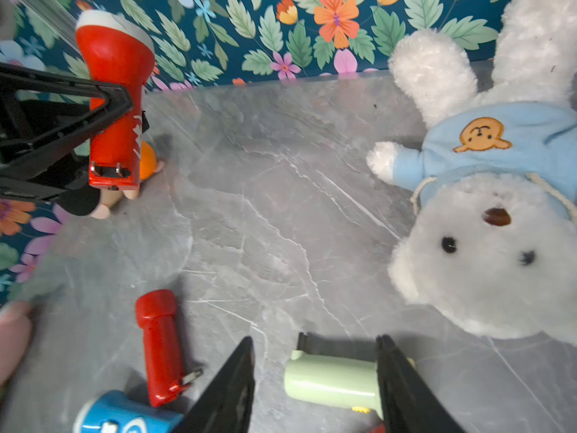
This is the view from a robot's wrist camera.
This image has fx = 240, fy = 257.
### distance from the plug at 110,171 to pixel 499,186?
27.2 cm

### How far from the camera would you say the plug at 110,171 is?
18.4 cm

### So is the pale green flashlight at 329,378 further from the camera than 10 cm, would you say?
Yes

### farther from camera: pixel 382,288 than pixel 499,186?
Yes

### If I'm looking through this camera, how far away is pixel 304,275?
30.2 cm

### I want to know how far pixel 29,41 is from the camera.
53.1 cm

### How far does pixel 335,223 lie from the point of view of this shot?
31.2 cm

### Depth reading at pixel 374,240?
28.3 cm

